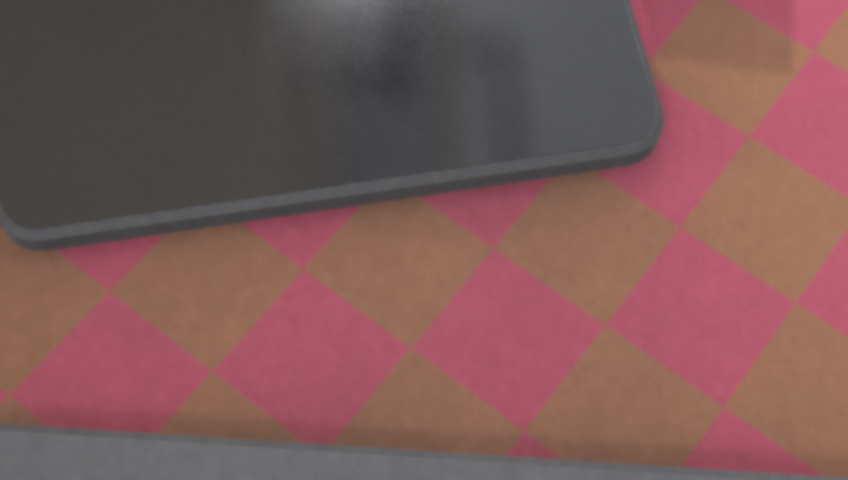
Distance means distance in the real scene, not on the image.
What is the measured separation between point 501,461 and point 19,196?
0.372 feet

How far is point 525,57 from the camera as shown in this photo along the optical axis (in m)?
0.272

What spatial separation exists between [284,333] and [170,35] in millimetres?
73

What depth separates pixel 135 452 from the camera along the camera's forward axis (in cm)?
22.9

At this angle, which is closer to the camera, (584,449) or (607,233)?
(584,449)

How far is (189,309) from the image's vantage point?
254 mm

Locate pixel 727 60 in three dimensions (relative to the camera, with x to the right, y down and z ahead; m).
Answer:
(0.069, -0.041, 0.282)

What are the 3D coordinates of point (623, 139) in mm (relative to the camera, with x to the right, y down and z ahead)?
(42, -21, 263)

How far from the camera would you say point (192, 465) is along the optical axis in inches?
8.97

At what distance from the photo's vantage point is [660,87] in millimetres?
279

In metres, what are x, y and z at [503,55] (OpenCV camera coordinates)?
(0.018, -0.041, 0.272)

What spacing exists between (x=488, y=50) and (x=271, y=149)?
53mm

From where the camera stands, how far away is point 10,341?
251 millimetres

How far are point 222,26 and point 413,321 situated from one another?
3.14 inches

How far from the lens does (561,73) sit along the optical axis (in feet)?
0.887

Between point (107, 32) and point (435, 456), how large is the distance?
12.1cm

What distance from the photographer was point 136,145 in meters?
0.261

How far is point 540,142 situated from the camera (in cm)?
26.3

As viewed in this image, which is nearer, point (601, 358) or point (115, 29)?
point (601, 358)

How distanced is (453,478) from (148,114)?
0.337 feet
